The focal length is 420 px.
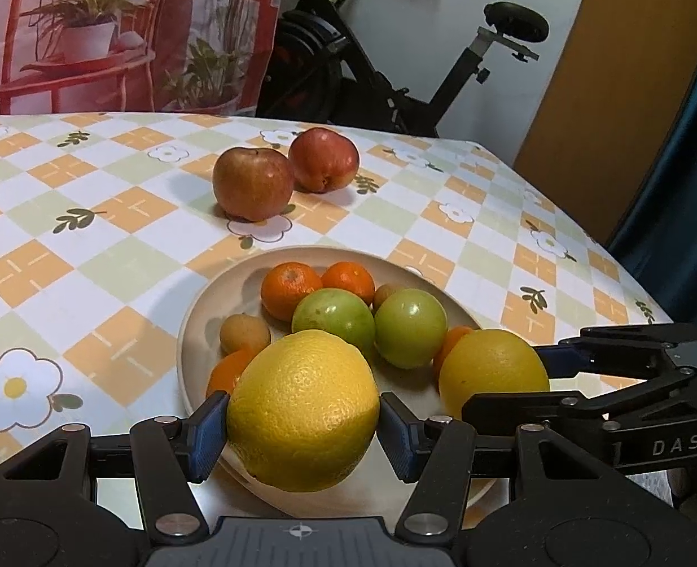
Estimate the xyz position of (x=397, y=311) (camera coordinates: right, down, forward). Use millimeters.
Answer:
(28, 16, 240)

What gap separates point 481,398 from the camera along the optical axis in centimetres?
17.4

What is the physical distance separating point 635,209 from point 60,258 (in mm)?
1104

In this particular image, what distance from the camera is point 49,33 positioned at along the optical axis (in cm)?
57.4

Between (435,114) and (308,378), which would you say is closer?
(308,378)

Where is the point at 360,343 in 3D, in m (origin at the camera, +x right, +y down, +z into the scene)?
(0.007, 0.033, 0.229)

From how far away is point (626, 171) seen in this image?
0.829 meters

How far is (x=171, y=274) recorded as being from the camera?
27.3cm

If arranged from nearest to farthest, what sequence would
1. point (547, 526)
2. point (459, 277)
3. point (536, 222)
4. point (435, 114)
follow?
point (547, 526) → point (459, 277) → point (536, 222) → point (435, 114)

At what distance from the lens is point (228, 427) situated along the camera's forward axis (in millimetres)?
128

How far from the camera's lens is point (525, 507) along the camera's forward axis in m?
0.063

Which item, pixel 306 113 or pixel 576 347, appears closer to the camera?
pixel 576 347

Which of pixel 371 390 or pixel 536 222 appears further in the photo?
pixel 536 222

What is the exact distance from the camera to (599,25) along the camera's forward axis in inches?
27.38

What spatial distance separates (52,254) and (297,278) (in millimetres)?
183

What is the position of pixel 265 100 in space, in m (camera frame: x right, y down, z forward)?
(-0.298, -0.691, 1.467)

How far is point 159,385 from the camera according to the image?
208 mm

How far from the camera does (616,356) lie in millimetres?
198

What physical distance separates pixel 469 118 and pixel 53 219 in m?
1.517

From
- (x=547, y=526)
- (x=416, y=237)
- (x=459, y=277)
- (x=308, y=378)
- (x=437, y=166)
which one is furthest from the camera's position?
(x=437, y=166)

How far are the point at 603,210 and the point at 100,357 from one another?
1065mm

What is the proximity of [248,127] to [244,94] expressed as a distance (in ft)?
3.017

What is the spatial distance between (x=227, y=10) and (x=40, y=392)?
1197 millimetres
